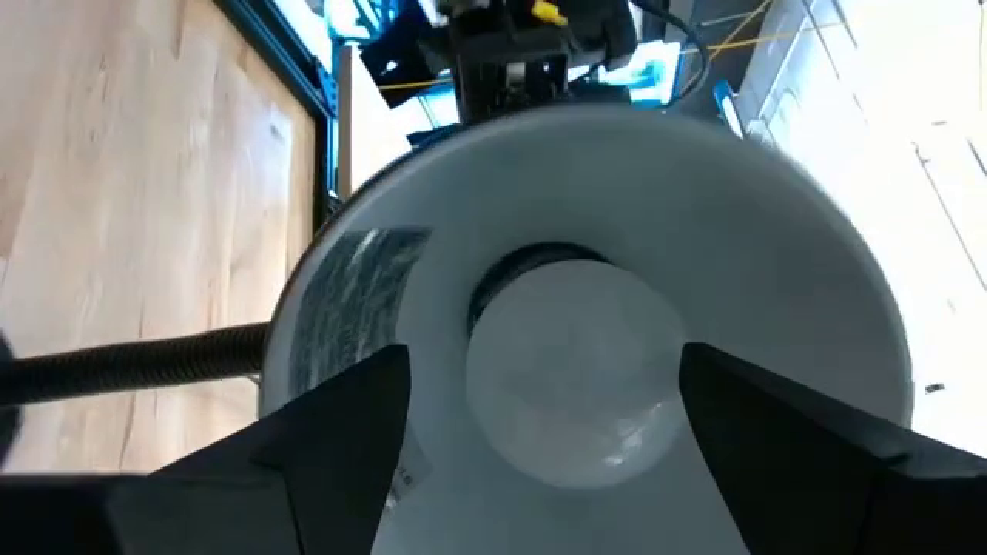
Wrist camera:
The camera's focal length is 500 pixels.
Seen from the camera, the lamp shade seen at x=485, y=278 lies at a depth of fifteen centimetres.
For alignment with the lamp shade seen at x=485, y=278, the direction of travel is left.
